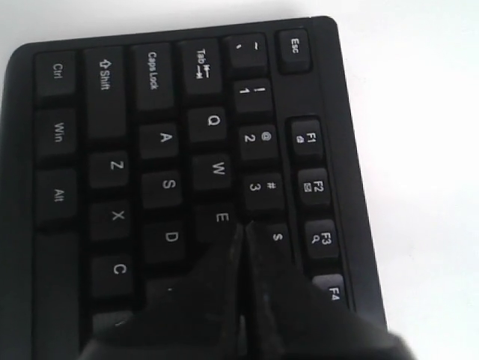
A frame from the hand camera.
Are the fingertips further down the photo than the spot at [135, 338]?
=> no
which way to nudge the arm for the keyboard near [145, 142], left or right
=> left
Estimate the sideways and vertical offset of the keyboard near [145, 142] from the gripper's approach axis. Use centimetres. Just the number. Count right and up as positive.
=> -3.7, 3.3
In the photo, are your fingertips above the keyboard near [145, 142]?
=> no
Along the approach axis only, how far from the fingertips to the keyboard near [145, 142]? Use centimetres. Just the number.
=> 3.4
